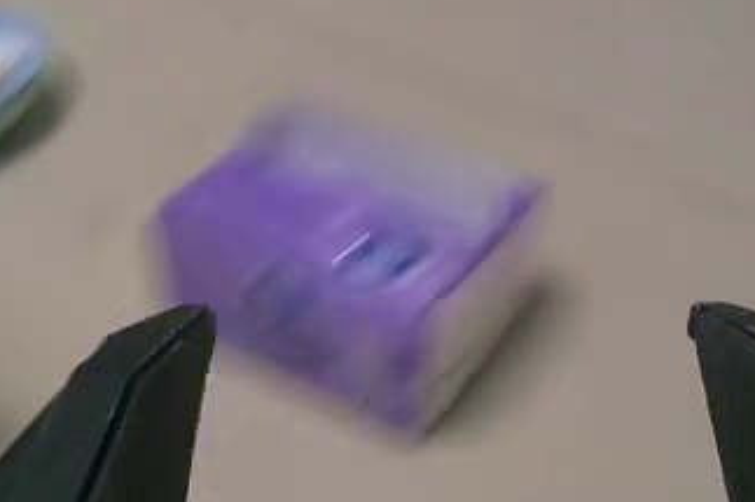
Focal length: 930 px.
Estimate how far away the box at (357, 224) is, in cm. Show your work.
Actual span ≈ 9.6 cm
Endpoints: (284, 368), (401, 139)
Apparent span = √((401 − 284)² + (368 − 139)²) = 257 px
Depth = focal length × actual span ÷ apparent span = 930 × 9.6 ÷ 257 = 34.7 cm
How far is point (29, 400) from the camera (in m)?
0.35
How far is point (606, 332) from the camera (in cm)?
38.6
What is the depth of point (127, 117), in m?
0.54
